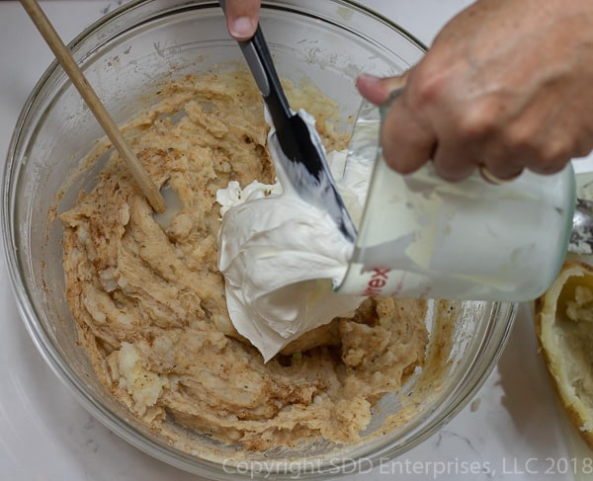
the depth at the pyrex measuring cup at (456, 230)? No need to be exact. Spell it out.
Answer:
four hundred forty-four millimetres
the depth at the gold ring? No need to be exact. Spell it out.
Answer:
four hundred thirty-one millimetres
